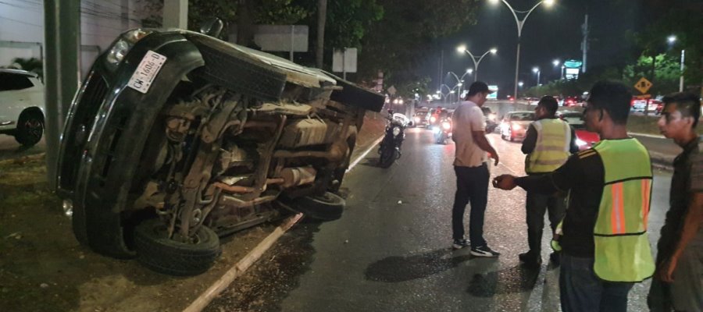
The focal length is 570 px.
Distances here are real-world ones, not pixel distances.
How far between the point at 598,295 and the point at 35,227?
473 cm

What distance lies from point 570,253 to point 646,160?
608mm

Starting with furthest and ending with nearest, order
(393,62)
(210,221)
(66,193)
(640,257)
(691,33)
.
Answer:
(393,62)
(691,33)
(210,221)
(66,193)
(640,257)

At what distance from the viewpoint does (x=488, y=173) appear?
617 cm

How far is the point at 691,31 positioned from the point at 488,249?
78.8 ft

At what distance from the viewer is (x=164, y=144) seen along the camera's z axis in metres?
4.17

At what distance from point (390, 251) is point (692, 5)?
25.6 m

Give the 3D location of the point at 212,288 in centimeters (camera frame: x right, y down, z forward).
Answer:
(-113, 109, 469)

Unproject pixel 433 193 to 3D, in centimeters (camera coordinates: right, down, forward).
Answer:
(150, 69, 1050)

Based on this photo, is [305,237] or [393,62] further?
[393,62]

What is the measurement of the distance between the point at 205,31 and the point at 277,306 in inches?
102

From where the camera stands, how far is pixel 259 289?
4980mm

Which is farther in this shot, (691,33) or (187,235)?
(691,33)

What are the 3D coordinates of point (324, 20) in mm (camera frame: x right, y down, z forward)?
(-767, -3855, 16297)

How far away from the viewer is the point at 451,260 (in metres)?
6.00

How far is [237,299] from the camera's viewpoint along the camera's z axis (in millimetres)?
4734

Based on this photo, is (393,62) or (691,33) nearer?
(691,33)

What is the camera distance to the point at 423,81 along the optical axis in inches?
2079

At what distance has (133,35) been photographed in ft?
13.2

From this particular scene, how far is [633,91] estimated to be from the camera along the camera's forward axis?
123 inches

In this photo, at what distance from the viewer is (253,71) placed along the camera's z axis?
4059 millimetres

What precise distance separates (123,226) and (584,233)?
10.4 feet

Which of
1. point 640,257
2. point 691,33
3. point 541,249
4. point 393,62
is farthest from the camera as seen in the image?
point 393,62
